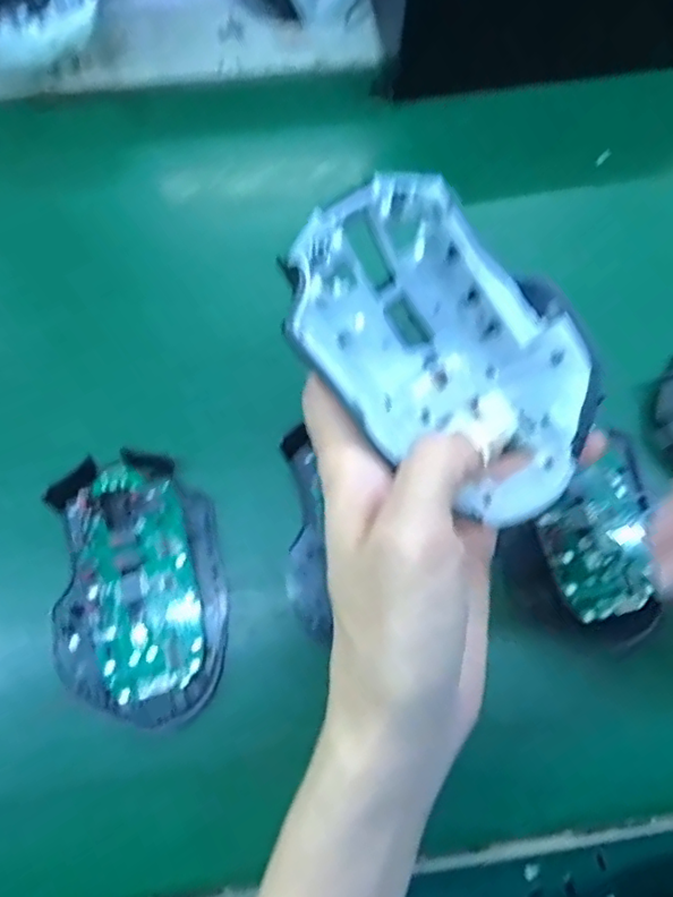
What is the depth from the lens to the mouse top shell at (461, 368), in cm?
20.8
